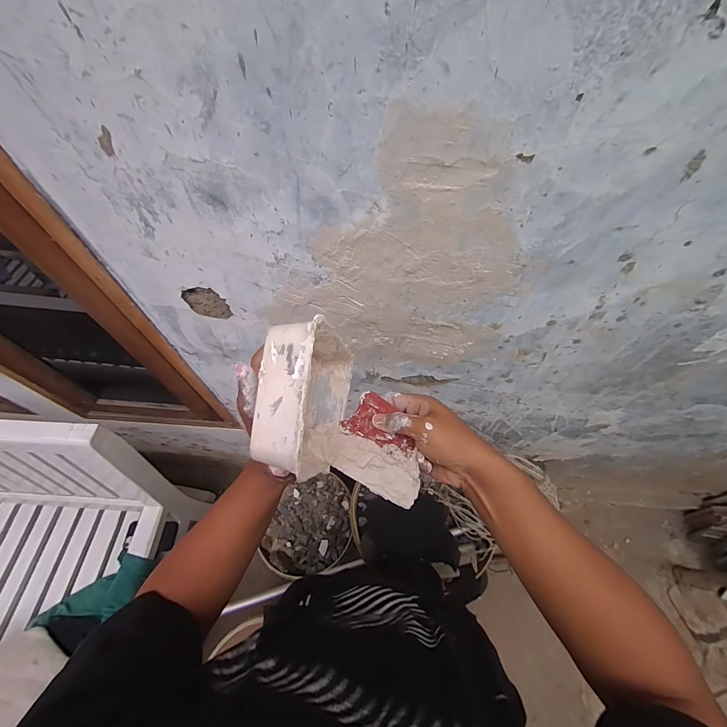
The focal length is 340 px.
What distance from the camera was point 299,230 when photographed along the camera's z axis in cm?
40.4

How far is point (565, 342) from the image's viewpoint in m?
0.549

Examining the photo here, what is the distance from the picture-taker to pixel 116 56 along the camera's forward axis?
274 millimetres

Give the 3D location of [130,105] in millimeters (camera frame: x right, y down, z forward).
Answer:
(-206, -227, 303)

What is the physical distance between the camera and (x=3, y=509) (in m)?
1.083

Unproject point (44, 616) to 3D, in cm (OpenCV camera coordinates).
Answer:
(-86.0, 68.2, 92.8)

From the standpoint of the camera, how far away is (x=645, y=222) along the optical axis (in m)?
0.364

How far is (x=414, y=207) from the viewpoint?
0.366 m

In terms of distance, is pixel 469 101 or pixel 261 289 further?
pixel 261 289

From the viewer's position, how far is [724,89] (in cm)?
26.4

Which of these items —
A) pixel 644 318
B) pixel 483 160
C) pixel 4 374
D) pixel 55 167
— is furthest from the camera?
pixel 4 374

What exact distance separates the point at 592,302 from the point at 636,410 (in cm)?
42.9

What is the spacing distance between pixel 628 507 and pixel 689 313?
125.3 cm

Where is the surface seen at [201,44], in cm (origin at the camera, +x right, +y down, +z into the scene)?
(-12.4, -24.4, 26.4)

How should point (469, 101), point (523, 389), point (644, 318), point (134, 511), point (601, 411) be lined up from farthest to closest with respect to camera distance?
point (134, 511), point (601, 411), point (523, 389), point (644, 318), point (469, 101)

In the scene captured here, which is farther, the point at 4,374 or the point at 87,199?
the point at 4,374

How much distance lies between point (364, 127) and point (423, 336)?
12.72 inches

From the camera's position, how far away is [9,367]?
84.8 cm

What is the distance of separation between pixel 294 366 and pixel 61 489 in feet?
4.415

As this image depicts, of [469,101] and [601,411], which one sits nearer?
[469,101]

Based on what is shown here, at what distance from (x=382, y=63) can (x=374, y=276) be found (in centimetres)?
22.4

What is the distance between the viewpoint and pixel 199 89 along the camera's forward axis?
0.290 metres

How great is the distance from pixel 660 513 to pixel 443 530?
1314 millimetres
